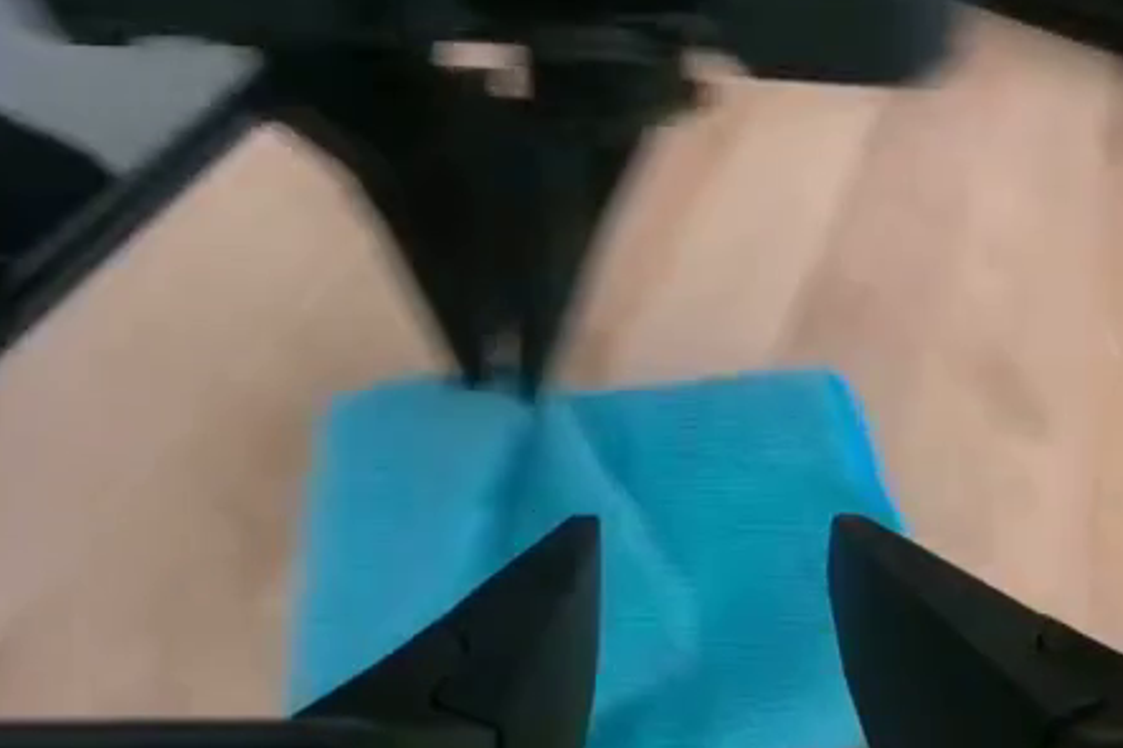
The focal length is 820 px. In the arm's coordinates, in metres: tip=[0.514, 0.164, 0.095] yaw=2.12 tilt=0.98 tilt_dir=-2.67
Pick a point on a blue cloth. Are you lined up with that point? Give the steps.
Blue cloth: at (716, 467)
Spot straight below the gripper: (652, 716)
Offset right in the image ≈ 0.015 m
Offset up in the image ≈ 0.061 m
Image right, in the arm's axes = (cos(yaw), sin(yaw)) = (cos(2.12), sin(2.12)) = (-0.522, 0.853)
Image up, in the arm's axes = (-sin(yaw), cos(yaw)) = (-0.853, -0.522)
Move = offset right × image right + offset up × image up = 0.015 × (-0.522, 0.853) + 0.061 × (-0.853, -0.522) = (-0.060, -0.019) m
New position = tip + move = (0.514, 0.164) + (-0.060, -0.019) = (0.454, 0.145) m
Length of the move = √((-0.060)² + (-0.019)²) = 0.063 m
Lined up (within 0.02 m)? 0.063 ≥ 0.02, so no
